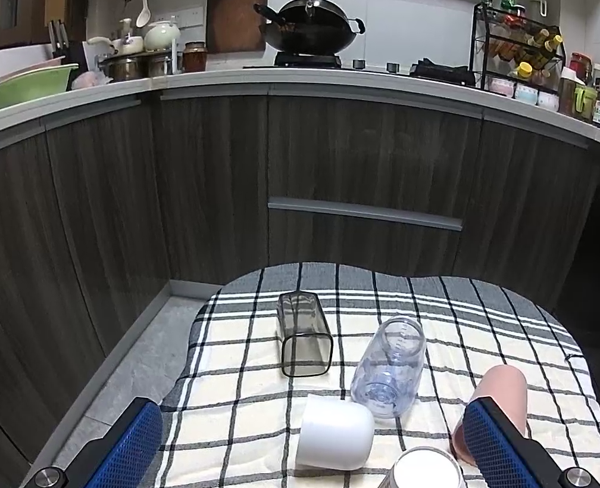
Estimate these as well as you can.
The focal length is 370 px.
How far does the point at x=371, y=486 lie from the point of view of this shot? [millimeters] It's 283 millimeters away.
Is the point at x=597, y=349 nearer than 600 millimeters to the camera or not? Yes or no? No
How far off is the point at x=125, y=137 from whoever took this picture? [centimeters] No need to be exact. About 95 centimeters.
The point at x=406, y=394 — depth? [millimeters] It's roughly 341 millimeters from the lens.
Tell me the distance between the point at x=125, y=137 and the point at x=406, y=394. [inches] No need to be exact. roughly 39 inches
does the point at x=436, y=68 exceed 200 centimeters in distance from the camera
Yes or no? No
